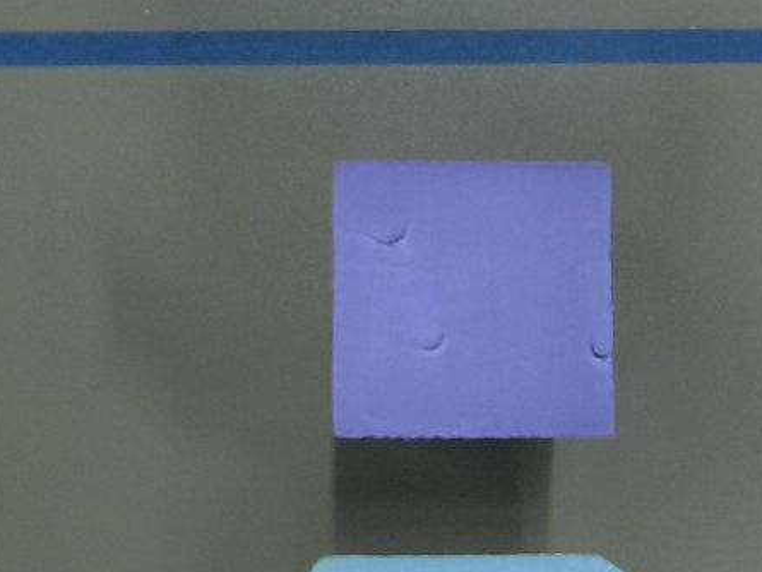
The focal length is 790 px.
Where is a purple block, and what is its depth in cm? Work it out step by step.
Location: (475, 310)
Opposite edges: (334, 299), (610, 299)
Size in the image = 610 − 334 = 276 px
Actual size ≈ 6.0 cm
Distance from the camera = focal length × actual size ÷ size in the image = 790 × 6.0 ÷ 276 = 17.2 cm
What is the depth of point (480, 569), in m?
0.141
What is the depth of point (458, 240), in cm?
17.1
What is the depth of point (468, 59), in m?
0.231
